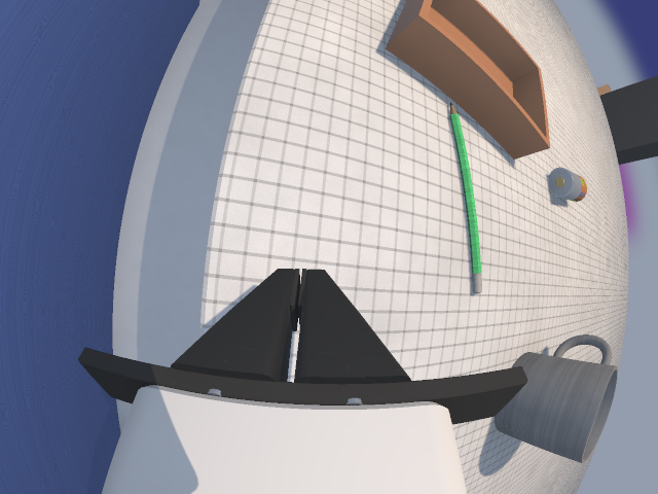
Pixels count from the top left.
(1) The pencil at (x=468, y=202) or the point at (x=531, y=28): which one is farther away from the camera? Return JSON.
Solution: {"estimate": "point at (x=531, y=28)"}
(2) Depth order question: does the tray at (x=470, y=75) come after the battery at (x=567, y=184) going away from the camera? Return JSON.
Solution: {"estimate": false}
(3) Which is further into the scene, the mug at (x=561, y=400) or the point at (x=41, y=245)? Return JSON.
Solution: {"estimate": "point at (x=41, y=245)"}
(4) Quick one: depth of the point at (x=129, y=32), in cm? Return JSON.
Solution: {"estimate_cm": 45.8}
